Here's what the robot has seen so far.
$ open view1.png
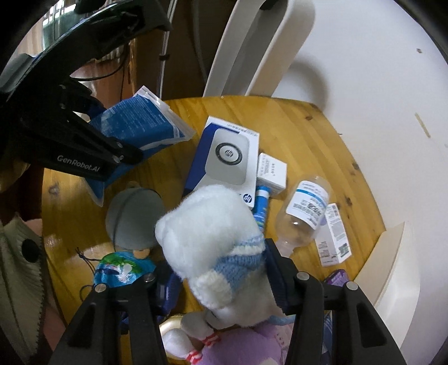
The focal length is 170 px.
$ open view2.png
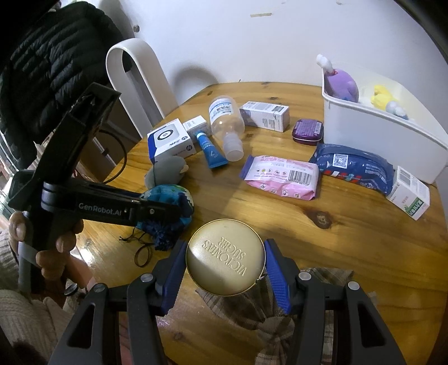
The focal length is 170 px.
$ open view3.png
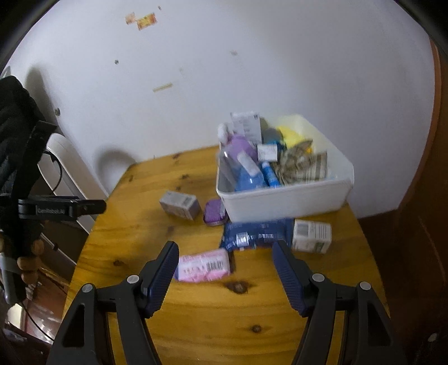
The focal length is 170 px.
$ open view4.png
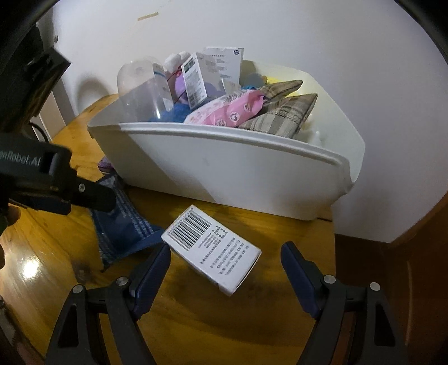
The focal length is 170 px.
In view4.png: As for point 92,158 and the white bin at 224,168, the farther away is point 92,158.
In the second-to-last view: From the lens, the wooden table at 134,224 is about 14.9 inches away.
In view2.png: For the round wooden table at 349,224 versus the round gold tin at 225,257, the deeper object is the round wooden table.
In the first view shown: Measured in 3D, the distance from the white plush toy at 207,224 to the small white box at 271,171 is 5.7 inches.
